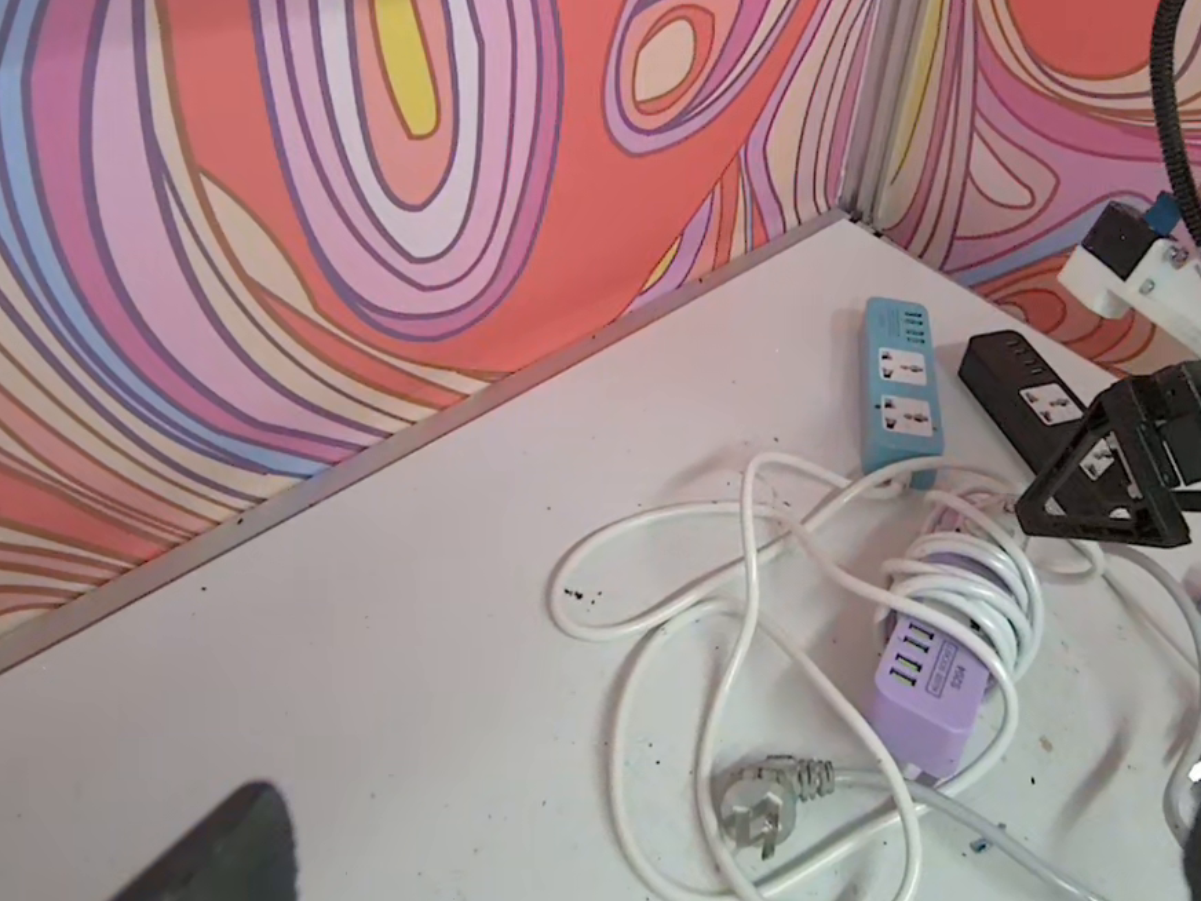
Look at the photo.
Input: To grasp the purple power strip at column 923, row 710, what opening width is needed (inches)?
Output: 1.9 inches
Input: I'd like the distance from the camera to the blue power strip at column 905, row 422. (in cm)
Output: 63.6 centimetres
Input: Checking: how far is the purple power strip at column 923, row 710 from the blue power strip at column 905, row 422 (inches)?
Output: 9.2 inches
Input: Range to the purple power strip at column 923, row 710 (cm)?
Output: 42.7 centimetres
